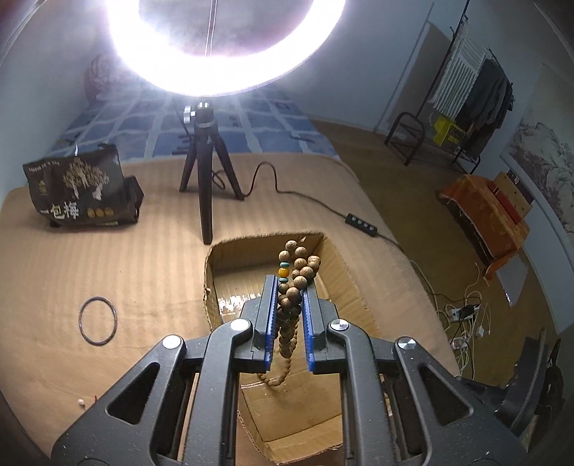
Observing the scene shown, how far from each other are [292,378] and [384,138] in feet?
7.117

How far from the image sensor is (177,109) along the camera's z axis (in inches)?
25.20

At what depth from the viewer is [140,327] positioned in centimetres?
21.5

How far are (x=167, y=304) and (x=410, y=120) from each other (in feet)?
7.665

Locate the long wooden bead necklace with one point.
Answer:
(299, 272)

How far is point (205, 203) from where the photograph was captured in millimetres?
306

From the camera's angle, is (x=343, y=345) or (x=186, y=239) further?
(x=186, y=239)

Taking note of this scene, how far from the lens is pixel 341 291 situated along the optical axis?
289 mm

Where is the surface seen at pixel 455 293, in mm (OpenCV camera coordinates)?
(827, 332, 821)

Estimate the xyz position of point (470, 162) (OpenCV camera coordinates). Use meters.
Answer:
(2.455, -0.858, 2.111)

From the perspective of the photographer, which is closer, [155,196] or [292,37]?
[292,37]

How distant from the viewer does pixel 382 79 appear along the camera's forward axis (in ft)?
4.841

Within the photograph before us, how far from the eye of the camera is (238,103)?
77.0 cm

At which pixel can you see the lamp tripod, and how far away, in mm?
[206, 179], 288 mm

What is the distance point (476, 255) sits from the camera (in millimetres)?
1094

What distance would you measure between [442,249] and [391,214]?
1.236ft

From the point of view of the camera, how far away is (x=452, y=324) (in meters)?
0.693

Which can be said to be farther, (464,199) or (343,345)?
(464,199)

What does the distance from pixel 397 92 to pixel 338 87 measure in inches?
25.10
